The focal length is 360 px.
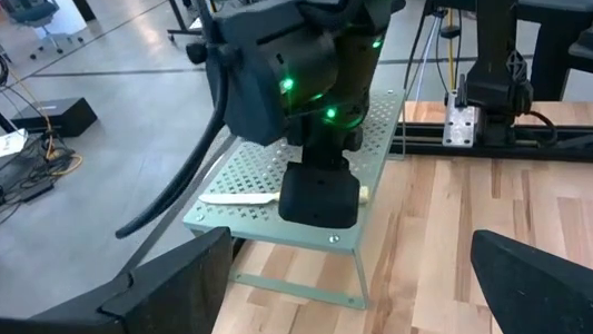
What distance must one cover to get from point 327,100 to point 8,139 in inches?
135.72

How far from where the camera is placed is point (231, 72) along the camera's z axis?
21.1 centimetres

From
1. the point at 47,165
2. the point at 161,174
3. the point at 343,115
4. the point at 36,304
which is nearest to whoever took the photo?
the point at 343,115

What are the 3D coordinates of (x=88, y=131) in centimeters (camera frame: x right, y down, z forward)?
(-171.8, -28.8, 310.1)

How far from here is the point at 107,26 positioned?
534.5 cm

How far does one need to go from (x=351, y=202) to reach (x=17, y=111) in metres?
3.836

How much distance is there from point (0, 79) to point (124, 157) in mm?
963

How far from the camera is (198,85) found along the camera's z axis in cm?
332.1

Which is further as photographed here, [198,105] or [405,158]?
[198,105]

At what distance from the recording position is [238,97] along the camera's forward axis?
0.218 meters

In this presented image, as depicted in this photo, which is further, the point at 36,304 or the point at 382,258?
the point at 36,304

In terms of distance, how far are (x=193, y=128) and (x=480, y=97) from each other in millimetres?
2470

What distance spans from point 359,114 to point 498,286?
0.211m

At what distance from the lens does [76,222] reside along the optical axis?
7.306 feet

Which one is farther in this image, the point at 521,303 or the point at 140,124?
the point at 140,124

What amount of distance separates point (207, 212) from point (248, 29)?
0.960 feet

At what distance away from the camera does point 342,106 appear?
0.901ft

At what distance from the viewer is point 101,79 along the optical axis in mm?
3962

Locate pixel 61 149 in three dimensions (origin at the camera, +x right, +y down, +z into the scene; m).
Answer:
(-1.801, -0.130, 2.885)

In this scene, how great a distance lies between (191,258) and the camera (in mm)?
83

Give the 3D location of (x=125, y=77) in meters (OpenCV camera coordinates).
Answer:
(-1.768, -0.926, 3.880)

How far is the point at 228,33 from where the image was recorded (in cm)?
19.8

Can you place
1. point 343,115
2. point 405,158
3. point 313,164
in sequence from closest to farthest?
point 343,115 < point 313,164 < point 405,158
